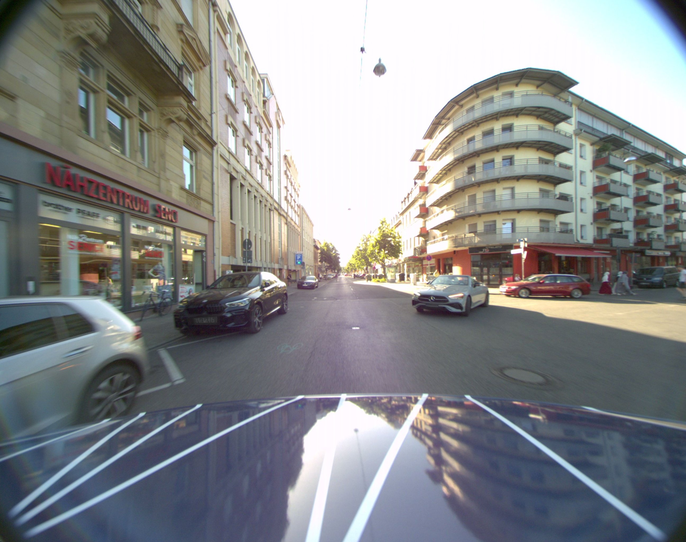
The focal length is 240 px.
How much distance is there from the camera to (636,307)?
10.3 metres

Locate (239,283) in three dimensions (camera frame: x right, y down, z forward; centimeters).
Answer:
(-330, 32, 761)

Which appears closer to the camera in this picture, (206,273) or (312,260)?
(206,273)

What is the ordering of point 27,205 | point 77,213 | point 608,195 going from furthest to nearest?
point 608,195
point 77,213
point 27,205

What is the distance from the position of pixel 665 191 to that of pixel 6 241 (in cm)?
6104

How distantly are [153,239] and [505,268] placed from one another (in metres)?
25.2

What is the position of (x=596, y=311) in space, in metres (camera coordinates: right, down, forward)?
(9.66, 1.44, 9.24)

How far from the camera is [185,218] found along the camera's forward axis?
10.6m

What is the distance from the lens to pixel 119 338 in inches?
111

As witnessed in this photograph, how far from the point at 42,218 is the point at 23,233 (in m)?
0.64

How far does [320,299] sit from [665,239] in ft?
175

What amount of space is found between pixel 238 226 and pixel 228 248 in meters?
2.11

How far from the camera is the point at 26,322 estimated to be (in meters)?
2.13

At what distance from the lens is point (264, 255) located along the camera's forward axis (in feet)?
70.4

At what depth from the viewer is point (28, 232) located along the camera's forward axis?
17.5ft

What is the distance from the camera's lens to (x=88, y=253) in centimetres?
669

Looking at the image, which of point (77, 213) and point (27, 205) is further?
point (77, 213)

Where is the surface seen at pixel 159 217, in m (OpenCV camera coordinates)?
(-6.90, -2.08, 8.98)

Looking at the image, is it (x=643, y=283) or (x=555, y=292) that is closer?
(x=555, y=292)

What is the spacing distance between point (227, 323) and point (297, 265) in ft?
105

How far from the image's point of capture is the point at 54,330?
88.1 inches

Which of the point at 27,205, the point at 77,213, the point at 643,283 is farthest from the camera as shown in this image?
the point at 643,283

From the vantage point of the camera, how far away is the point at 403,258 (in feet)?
138
